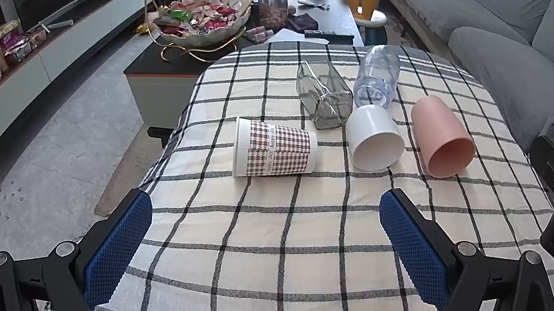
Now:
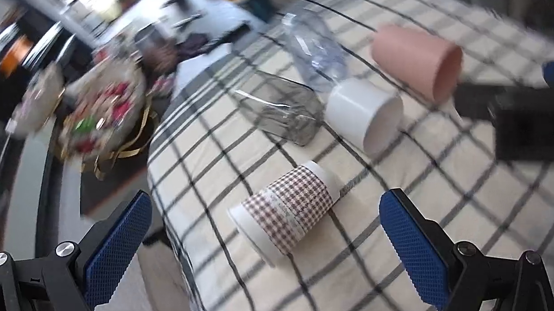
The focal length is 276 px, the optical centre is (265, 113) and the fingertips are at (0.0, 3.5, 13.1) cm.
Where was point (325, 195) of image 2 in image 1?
[303, 163]
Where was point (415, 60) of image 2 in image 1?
[436, 132]
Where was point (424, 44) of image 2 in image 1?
[450, 123]
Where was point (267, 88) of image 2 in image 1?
[327, 80]
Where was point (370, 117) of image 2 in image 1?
[372, 134]
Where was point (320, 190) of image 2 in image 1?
[302, 155]
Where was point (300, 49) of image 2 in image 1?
[368, 70]
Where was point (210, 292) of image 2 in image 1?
[176, 167]
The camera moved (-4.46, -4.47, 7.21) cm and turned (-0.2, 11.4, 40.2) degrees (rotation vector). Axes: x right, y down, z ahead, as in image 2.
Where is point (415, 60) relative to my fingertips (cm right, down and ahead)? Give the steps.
In image 1: (436, 132)
Lens distortion: significant, but it mostly cancels in the depth
Corrected for the turn = (436, 132) rotated by (0.2, -11.4, -40.2) degrees = (346, 42)
Shift in x = 346 - 415 = -69 px
Pixels from centre = 346 - 265 = 81 px
Depth = (focal length * move right - pixels from centre * move ahead) / shift = (276 * (-4.46) - 81 * 7.21) / (-69) = (-1230.96 - 584.01) / (-69) = -1814.97 / (-69) = 26.3 cm
Right of the camera: about 16.2 cm
Down from the camera: about -5.7 cm
Offset = (right, down, depth) - fingertips = (16.2, -5.7, 26.3) - (0.0, 3.5, 13.1) = (16.2, -9.2, 13.2) cm
Between the fingers? no
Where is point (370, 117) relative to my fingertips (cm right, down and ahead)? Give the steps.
In image 1: (372, 134)
Lens distortion: small
Corrected for the turn = (372, 134) rotated by (0.2, -11.4, -40.2) degrees = (305, 80)
Shift in x = 305 - 370 = -65 px
Pixels from centre = 305 - 265 = 40 px
Depth = (focal length * move right - pixels from centre * move ahead) / shift = (276 * (-4.46) - 40 * 7.21) / (-65) = (-1230.96 - 288.4) / (-65) = -1519.36 / (-65) = 23.4 cm
Right of the camera: about 9.3 cm
Down from the camera: about 0.4 cm
Offset = (right, down, depth) - fingertips = (9.3, 0.4, 23.4) - (0.0, 3.5, 13.1) = (9.3, -3.1, 10.3) cm
Between the fingers? no
